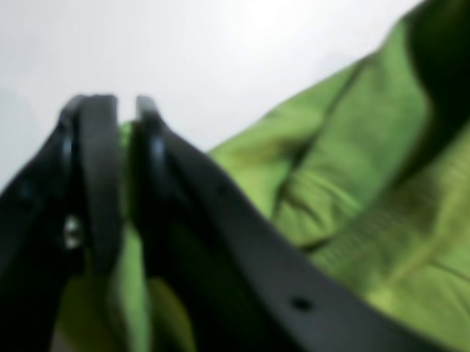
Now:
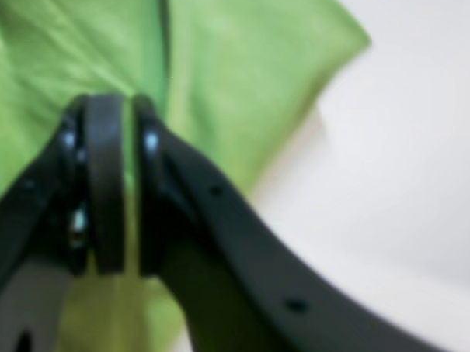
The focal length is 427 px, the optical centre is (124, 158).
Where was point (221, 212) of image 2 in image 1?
on the gripper
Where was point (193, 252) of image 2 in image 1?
on the gripper
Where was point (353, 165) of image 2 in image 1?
out of view
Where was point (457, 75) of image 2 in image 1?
out of view
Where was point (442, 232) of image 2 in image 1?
out of view
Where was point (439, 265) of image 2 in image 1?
out of view
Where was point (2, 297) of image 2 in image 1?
on the gripper
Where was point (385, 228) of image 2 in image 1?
out of view
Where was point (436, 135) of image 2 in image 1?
out of view
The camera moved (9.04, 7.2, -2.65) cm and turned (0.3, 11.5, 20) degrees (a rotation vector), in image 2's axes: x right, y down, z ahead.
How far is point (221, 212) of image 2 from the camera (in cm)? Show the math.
Match in image 1: it moves with the camera, so can't triangulate
Depth by eye ≈ 7.6 cm
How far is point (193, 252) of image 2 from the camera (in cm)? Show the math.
Match in image 1: it moves with the camera, so can't triangulate
Depth by eye ≈ 8.0 cm
